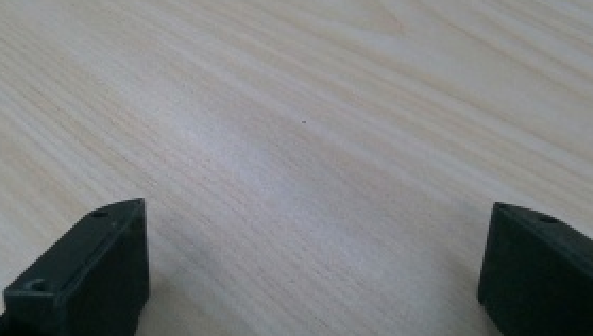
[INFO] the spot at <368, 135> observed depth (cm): 12.9
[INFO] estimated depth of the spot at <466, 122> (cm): 13.3
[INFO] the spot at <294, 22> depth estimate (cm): 15.2
